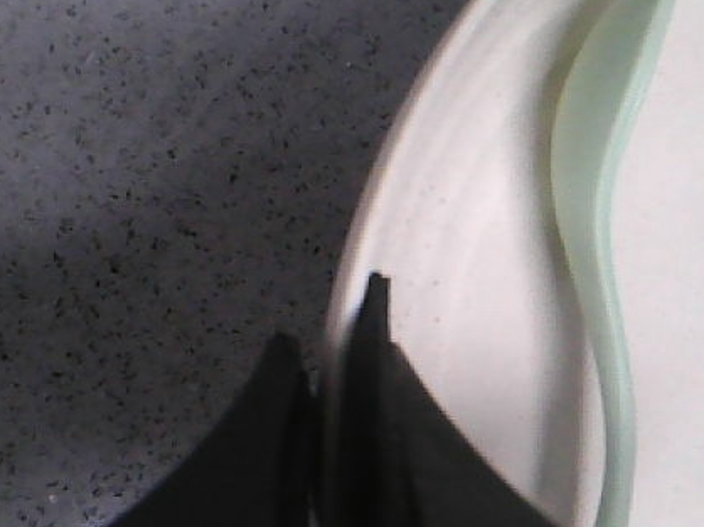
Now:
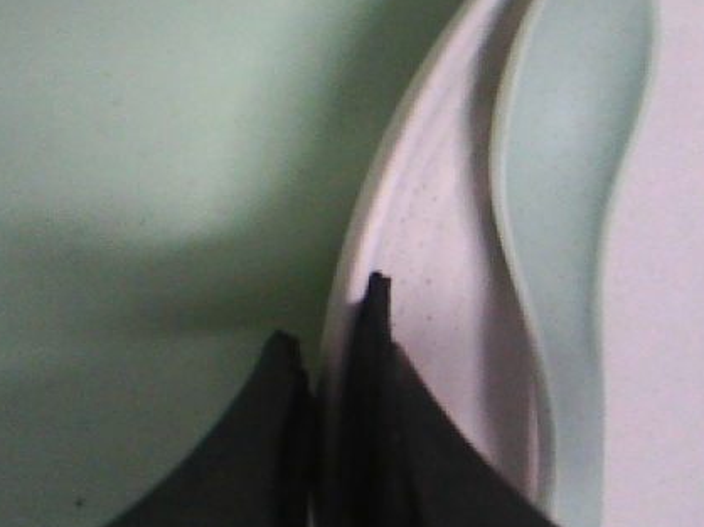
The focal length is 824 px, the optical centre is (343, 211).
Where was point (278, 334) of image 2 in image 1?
on the gripper
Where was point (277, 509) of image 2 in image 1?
on the gripper
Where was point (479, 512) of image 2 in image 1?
on the gripper
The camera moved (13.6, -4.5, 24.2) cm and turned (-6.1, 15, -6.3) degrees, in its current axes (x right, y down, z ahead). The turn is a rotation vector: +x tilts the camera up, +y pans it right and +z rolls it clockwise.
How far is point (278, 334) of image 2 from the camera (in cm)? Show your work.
Match in image 1: it moves with the camera, so can't triangulate
Estimated depth: about 12.3 cm
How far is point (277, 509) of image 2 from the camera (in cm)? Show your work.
Match in image 1: it moves with the camera, so can't triangulate
Estimated depth: about 7.9 cm
